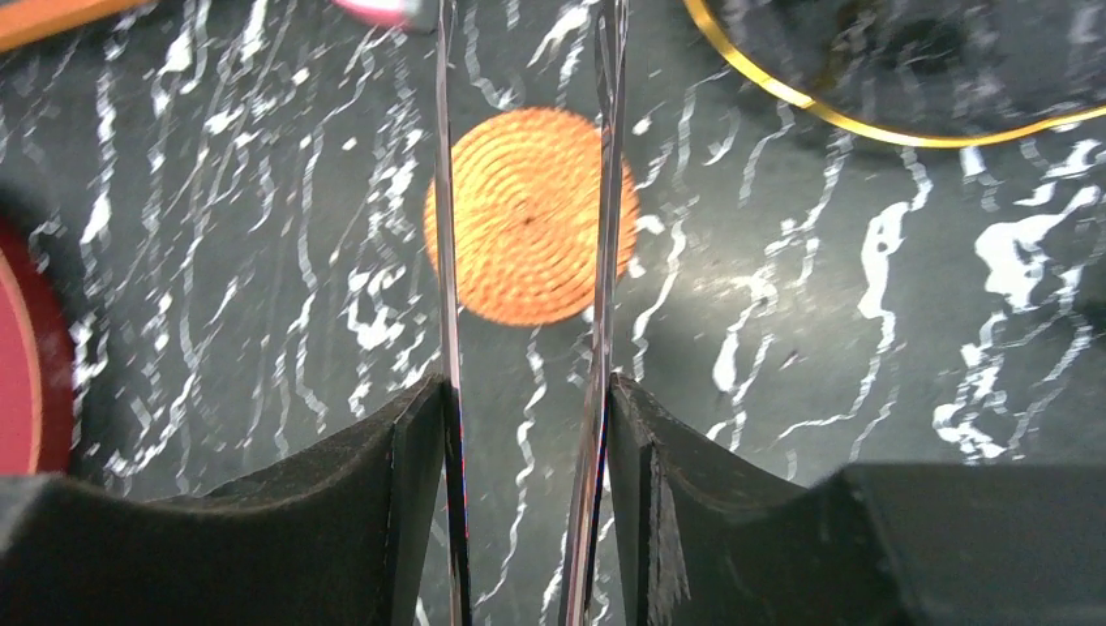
- What would you say the width of the woven coaster near (527, 162) is, in centimetres?
- Close to 7.2 cm.
- Say the depth of the woven coaster near (527, 162). [centimetres]
- Close to 27.9 cm.
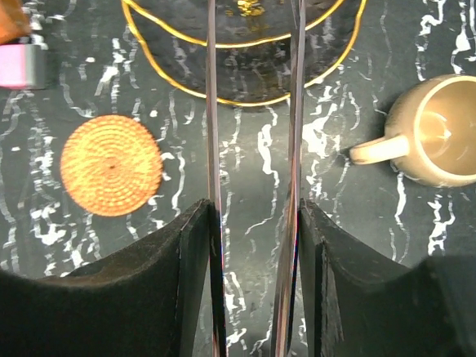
- What would you say the width of the orange cookie near (111, 164) is, in centimetres?
- Close to 10.9 cm.
- Say the depth of the beige mug. [centimetres]
- Close to 35.8 cm.
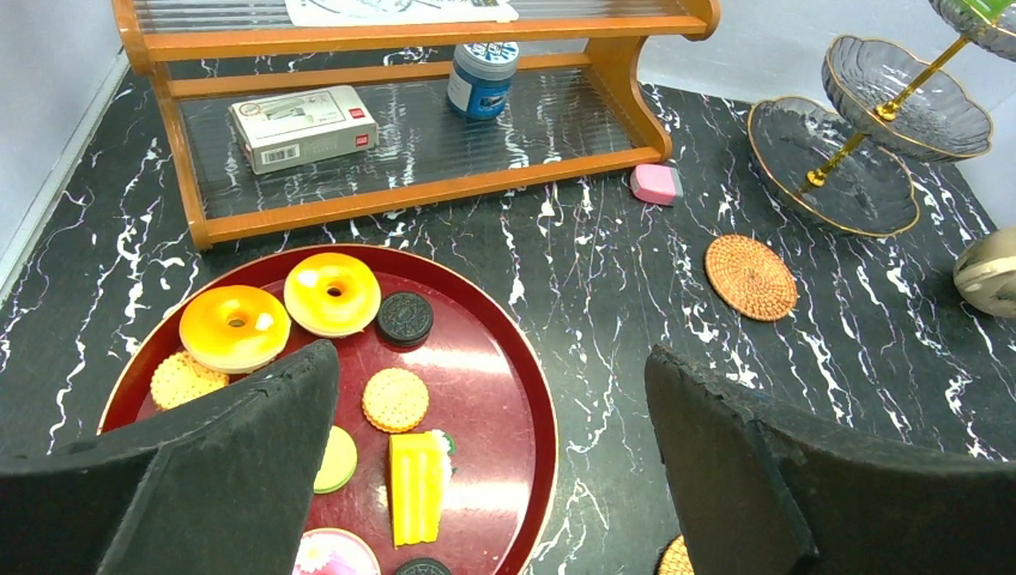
- Say the depth of the red tray. [centimetres]
- Close to 42.3 cm.
